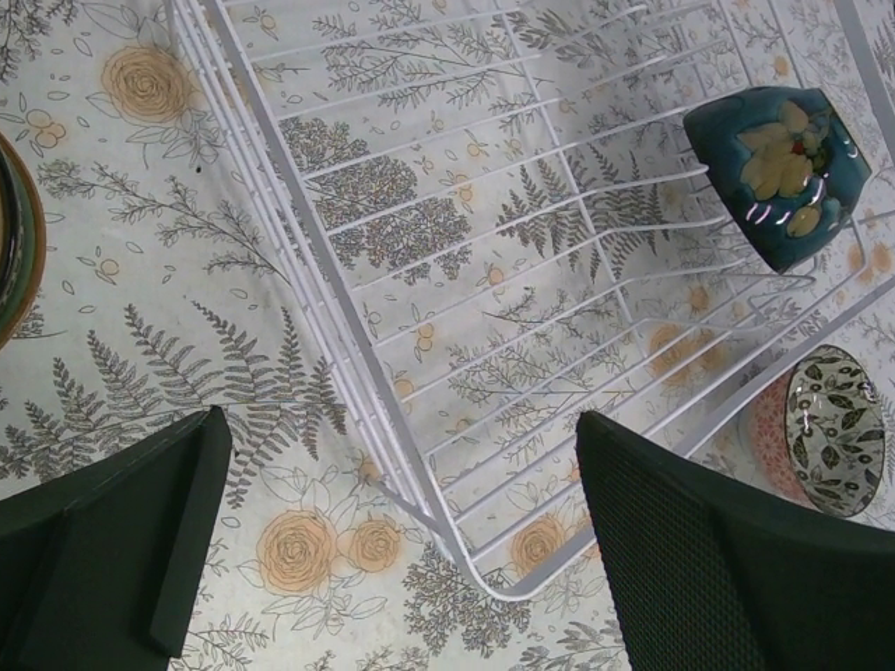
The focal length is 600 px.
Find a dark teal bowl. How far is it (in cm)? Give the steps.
Position in the image: (776, 150)
Edges: (739, 93), (831, 240)
Apparent size = sqrt((831 - 739)^2 + (240 - 93)^2) = 173 px
Real size ≈ 10.2 cm
Depth = focal length * real size / apparent size = 600 * 10.2 / 173 = 35.4 cm
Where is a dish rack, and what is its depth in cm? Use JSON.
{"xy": [571, 318], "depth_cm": 38.9}
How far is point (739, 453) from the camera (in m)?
0.443
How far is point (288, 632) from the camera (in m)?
0.285
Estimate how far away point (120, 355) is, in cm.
26.8
